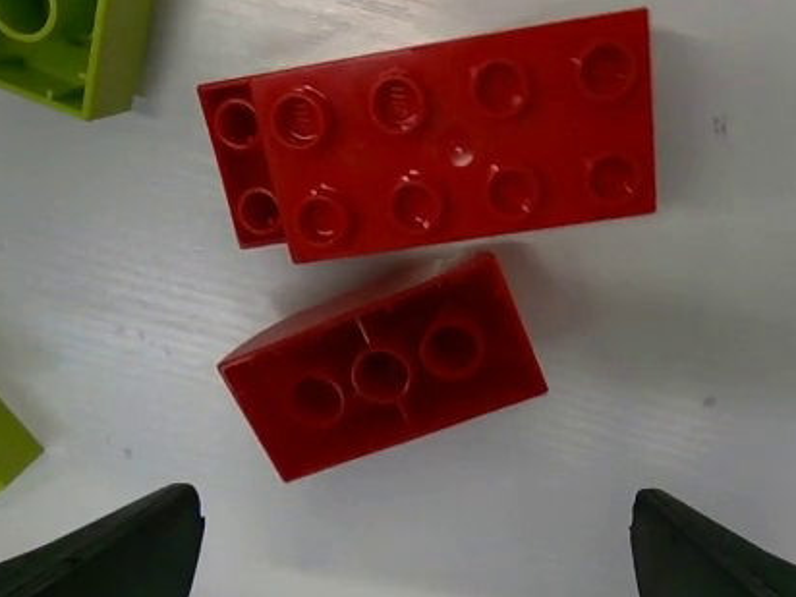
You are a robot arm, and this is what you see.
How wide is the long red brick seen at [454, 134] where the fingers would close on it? 3.1 cm
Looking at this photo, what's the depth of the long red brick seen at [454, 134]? 12.2 cm
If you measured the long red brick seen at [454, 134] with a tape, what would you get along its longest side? 8.0 cm
